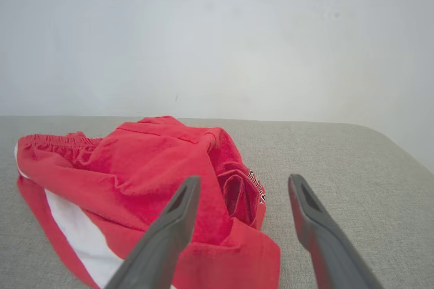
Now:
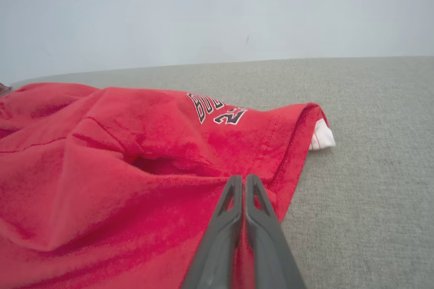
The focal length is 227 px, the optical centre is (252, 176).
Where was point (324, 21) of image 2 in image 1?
[237, 89]
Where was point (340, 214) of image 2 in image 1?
hidden
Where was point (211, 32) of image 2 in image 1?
[140, 86]
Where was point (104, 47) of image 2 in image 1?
[29, 88]
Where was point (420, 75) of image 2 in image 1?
[293, 139]
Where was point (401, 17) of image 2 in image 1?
[293, 92]
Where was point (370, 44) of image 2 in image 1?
[273, 109]
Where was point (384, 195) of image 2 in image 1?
hidden
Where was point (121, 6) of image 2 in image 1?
[52, 54]
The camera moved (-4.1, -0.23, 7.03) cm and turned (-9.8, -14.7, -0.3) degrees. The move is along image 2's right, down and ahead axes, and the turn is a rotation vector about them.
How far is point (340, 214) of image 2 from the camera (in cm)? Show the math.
In image 1: hidden, so can't triangulate
Estimated depth ≈ 14.4 cm
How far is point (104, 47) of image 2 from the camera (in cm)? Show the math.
In image 1: (29, 88)
Lens distortion: too large to triangulate
Estimated depth ≈ 57.3 cm
